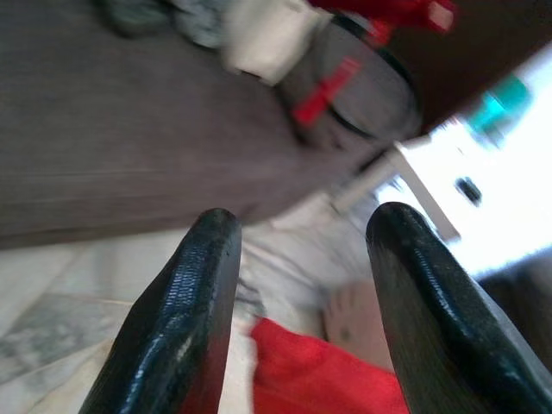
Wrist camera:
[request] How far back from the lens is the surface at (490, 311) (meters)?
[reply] 0.06
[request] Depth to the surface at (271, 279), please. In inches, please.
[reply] 38
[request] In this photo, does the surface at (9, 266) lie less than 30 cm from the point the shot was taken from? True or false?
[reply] False
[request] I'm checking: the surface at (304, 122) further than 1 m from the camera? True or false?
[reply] False
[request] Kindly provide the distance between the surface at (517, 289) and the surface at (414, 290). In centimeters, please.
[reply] 92
